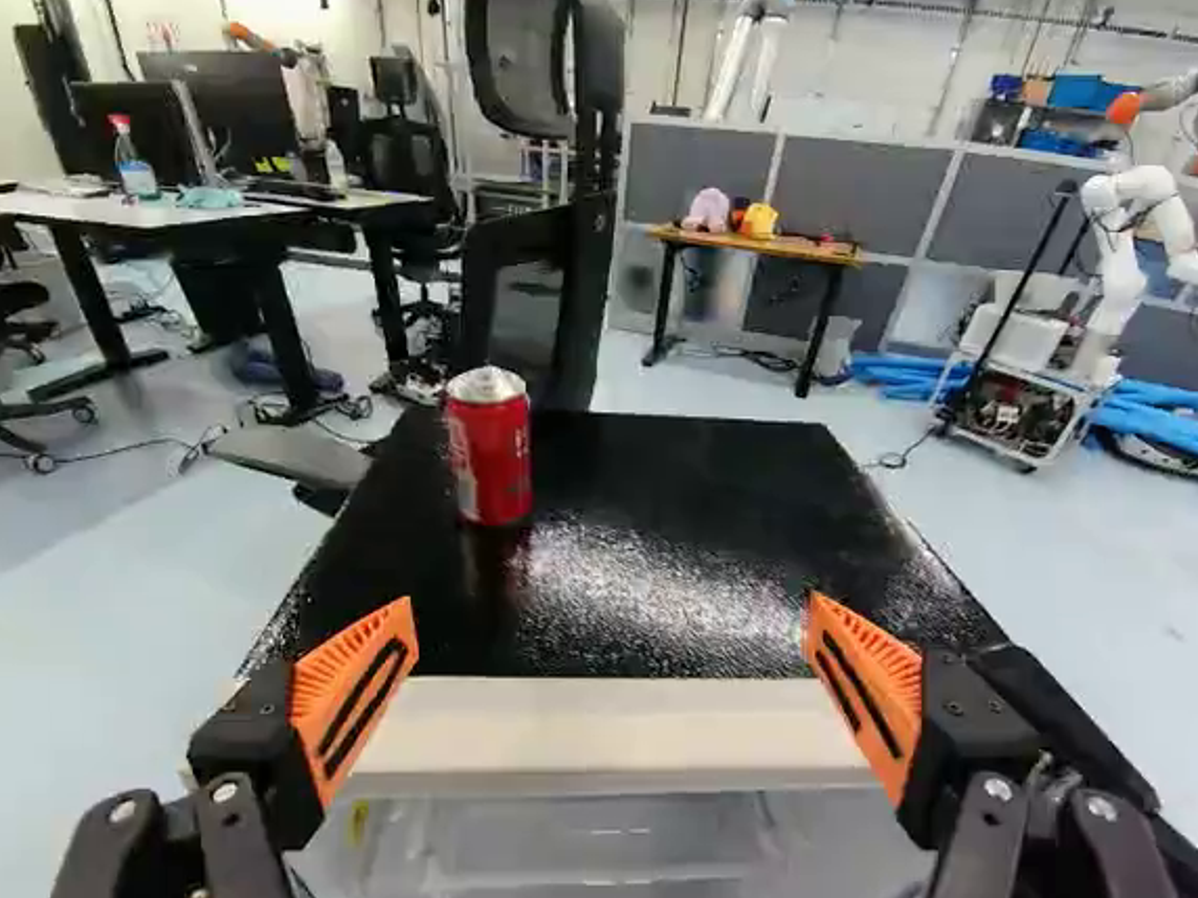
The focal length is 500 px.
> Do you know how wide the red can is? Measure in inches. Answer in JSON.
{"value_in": 2.1}
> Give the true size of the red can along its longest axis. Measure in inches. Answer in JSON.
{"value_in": 4.4}
